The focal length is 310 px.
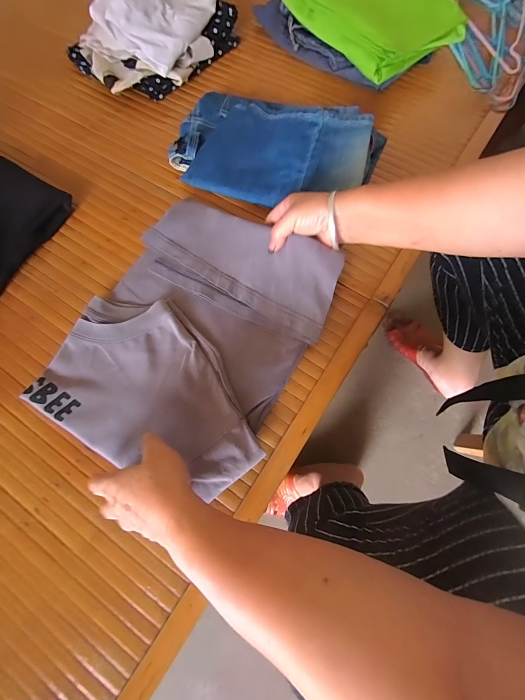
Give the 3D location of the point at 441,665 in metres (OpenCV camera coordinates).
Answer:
(0.091, 0.161, 0.155)

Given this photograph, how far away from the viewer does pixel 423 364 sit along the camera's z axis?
0.666 meters

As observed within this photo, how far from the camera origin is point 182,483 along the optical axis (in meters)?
0.247

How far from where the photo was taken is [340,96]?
563 mm

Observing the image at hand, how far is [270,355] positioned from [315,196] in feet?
0.644

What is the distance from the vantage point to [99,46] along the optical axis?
53.6cm

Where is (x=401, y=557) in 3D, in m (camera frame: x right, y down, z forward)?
(0.118, 0.176, 0.258)

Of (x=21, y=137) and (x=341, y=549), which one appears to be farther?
(x=21, y=137)

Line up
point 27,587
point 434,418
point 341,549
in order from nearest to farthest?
point 341,549
point 27,587
point 434,418

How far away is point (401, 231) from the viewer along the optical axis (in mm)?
326

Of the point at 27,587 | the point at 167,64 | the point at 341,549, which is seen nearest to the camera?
the point at 341,549

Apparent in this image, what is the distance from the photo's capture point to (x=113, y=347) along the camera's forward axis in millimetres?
400

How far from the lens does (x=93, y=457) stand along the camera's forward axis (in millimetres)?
366

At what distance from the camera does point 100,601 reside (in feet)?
1.067

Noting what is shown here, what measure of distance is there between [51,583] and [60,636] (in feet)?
0.165

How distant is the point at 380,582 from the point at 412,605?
19 mm

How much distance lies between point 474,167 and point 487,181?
0.019m

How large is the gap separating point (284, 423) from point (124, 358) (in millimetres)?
223

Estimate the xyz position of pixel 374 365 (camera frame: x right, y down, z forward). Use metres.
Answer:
(0.257, 0.035, 0.703)

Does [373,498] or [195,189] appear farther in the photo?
[373,498]

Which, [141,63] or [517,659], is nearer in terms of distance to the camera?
[517,659]

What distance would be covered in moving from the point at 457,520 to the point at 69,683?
0.418 m

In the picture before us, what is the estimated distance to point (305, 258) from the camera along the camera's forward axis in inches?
14.58
